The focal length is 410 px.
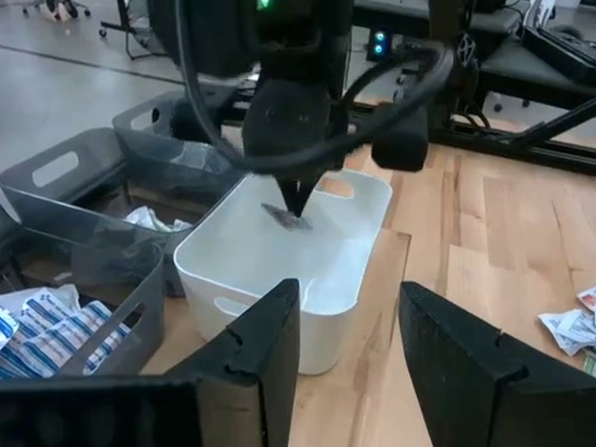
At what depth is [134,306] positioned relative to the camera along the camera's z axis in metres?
0.268

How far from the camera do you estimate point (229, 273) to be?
0.392 meters

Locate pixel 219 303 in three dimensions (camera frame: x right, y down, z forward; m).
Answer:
(-0.055, 0.056, 0.287)

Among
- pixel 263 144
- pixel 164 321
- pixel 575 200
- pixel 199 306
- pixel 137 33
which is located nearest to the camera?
pixel 263 144

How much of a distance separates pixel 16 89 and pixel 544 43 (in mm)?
3357

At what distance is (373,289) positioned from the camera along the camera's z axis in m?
0.395

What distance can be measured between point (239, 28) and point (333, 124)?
0.089 metres

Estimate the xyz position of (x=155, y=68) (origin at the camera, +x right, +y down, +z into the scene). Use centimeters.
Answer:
(-122.5, -134.1, 355.8)

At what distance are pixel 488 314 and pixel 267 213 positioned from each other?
0.246 metres

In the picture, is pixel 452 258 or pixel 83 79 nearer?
pixel 452 258

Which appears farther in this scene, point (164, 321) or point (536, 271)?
point (536, 271)

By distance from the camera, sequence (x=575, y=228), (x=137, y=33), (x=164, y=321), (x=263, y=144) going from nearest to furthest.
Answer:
1. (x=263, y=144)
2. (x=164, y=321)
3. (x=575, y=228)
4. (x=137, y=33)

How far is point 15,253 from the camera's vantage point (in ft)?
1.242

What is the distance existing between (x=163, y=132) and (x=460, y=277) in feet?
1.412

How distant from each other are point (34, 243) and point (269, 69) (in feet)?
0.890

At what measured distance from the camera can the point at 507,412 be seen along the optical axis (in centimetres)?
5.6

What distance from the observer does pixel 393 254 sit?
43.9 cm

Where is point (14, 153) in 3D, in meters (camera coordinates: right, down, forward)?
(-1.548, -0.383, 2.272)

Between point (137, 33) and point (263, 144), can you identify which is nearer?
point (263, 144)

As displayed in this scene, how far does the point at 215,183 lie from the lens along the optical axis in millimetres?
459

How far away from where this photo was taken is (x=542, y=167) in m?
0.638

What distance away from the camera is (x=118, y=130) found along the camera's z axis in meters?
0.463

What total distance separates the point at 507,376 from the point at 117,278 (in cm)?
35.7
